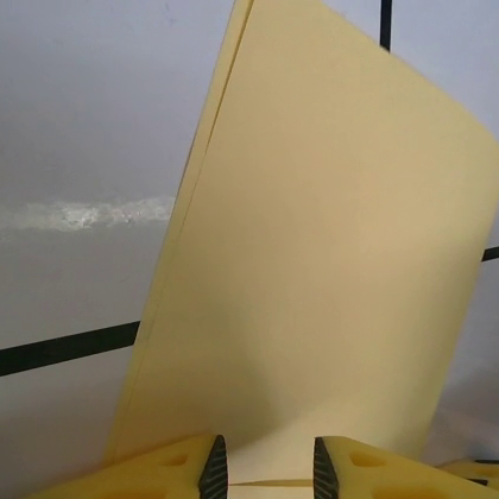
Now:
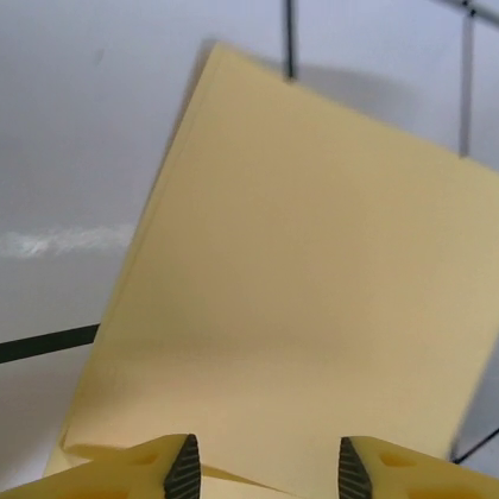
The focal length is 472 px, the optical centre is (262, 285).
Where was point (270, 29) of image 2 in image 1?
out of view
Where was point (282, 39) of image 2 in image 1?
out of view
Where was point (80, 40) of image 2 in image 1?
out of view
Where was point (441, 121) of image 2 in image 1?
out of view
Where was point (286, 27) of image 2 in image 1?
out of view
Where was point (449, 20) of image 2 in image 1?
out of view
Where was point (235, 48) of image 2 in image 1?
out of view
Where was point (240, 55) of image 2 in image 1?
out of view
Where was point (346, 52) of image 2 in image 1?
out of view
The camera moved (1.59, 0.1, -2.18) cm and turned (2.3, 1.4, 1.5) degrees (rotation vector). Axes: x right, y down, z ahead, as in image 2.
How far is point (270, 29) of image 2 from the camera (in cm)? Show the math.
Match in image 1: out of view, so can't triangulate
Estimated depth ≈ 12.4 cm
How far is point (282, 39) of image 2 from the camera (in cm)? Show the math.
Match in image 1: out of view, so can't triangulate
Estimated depth ≈ 12.7 cm
